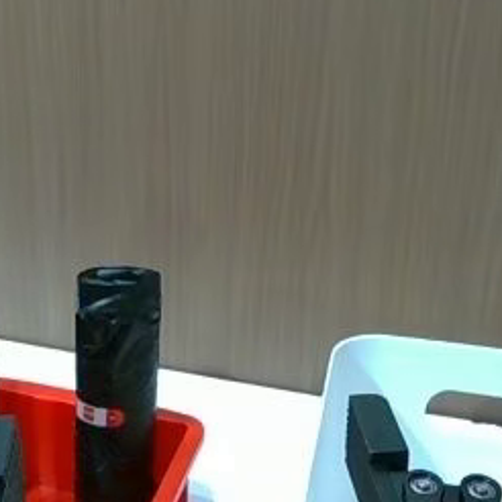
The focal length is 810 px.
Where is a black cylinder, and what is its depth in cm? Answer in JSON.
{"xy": [117, 319], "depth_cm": 41.4}
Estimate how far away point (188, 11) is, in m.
0.558
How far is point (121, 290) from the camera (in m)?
0.418
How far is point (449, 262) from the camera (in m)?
0.551
